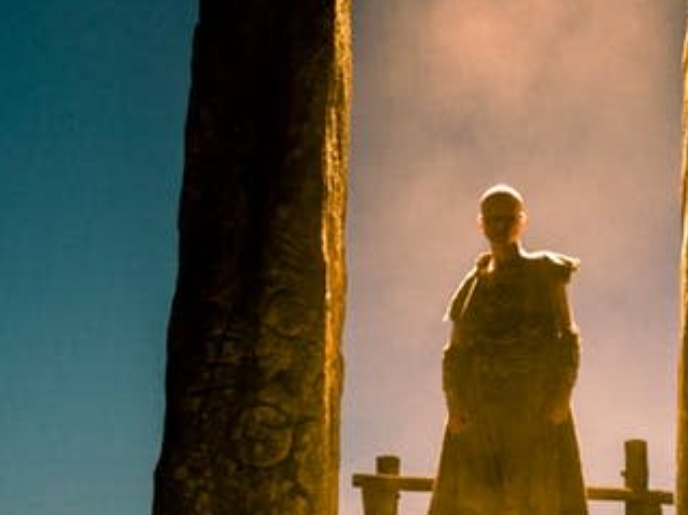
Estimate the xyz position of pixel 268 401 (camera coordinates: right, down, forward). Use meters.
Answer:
(-0.35, 0.67, 7.10)

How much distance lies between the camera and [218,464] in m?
7.05

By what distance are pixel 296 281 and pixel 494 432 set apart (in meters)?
1.21

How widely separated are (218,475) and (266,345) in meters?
0.63

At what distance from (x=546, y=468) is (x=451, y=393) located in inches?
23.6

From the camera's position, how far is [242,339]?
7.18 meters

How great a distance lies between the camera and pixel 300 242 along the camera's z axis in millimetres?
7258

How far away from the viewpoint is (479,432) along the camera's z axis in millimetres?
7321

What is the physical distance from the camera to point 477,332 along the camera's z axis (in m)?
7.40

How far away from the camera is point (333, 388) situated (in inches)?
295

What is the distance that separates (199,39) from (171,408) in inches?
73.5

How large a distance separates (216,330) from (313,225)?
675 mm

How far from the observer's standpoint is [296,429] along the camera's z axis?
23.2ft

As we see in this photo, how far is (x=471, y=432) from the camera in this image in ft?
24.1

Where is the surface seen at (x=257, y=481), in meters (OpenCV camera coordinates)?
(-0.39, 1.02, 7.01)

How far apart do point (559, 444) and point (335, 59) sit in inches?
87.7

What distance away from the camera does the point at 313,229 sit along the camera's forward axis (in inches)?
286

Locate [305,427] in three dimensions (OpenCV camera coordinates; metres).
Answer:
(-0.18, 0.79, 7.09)
